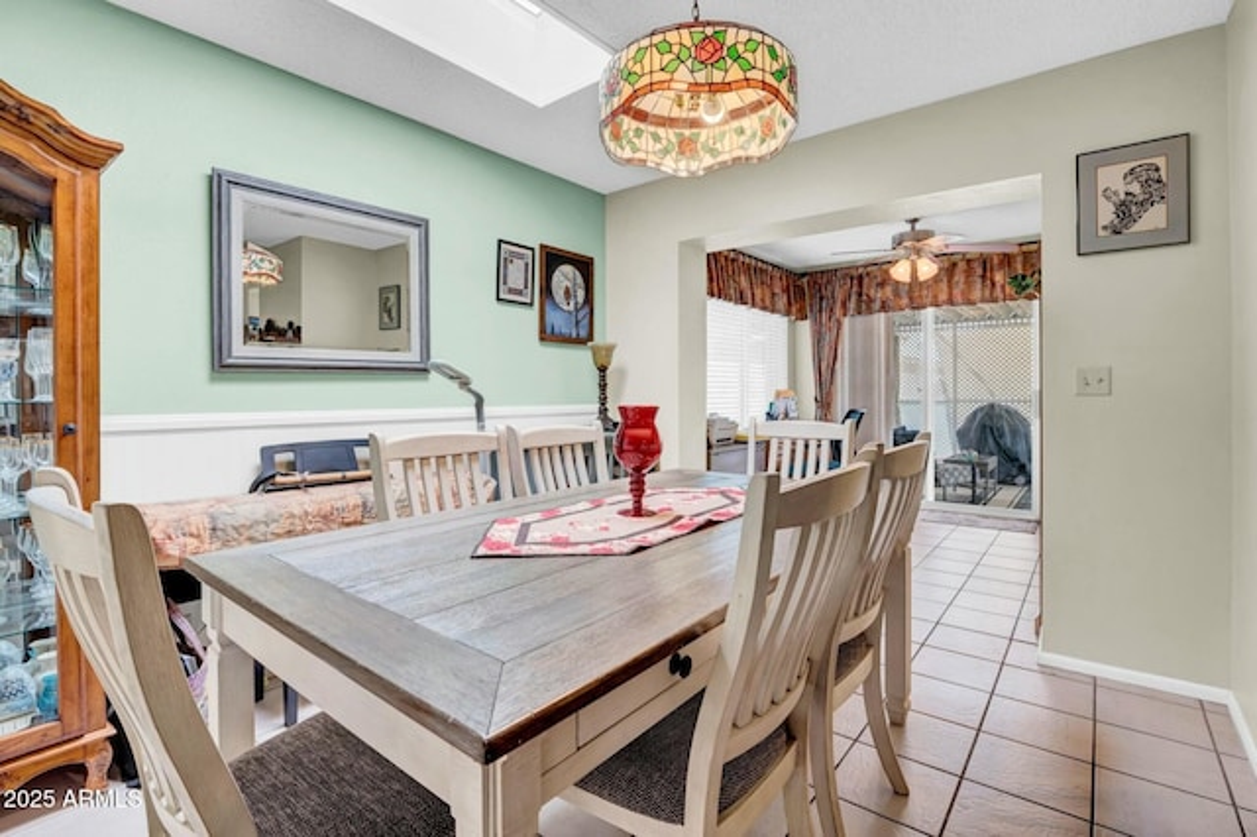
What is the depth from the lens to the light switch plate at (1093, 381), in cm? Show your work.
Edge pixels: (1075, 381), (1112, 381)
True size across the line of sight ≈ 13.9 cm
Size in pixels = 1112 − 1075 = 37 px
Focal length ≈ 620 px
Distance from the camera = focal length × true size ÷ size in pixels = 620 × 13.9 ÷ 37 = 232.9 cm
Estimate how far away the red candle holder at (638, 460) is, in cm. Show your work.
Edge pixels: (637, 404), (637, 517)
True size across the line of sight ≈ 30.3 cm
Size in pixels = 517 − 404 = 113 px
Distance from the camera = focal length × true size ÷ size in pixels = 620 × 30.3 ÷ 113 = 166.2 cm
